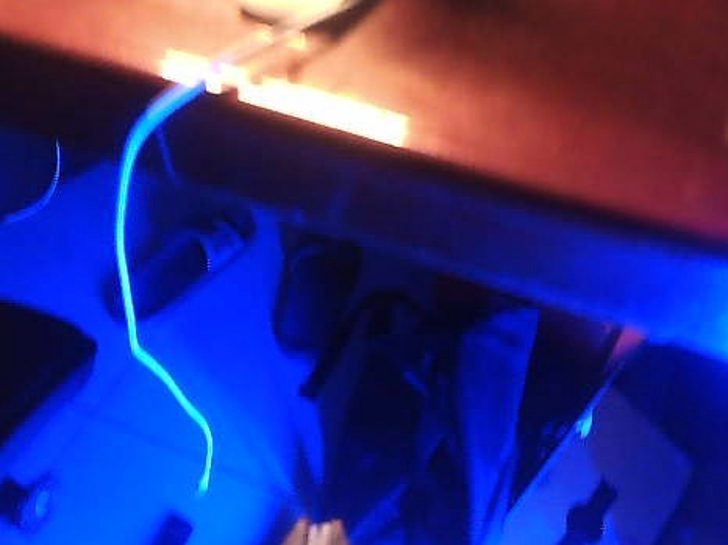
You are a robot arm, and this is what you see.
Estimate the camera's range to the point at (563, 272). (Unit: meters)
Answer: The depth is 0.292 meters.
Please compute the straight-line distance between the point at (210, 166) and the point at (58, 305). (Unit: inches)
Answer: About 36.9 inches apart.
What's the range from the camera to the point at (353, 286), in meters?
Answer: The depth is 1.168 meters.
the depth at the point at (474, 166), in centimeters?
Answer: It's roughly 28.0 centimeters from the lens.
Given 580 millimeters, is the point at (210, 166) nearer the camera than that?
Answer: yes
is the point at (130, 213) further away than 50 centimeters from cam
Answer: yes
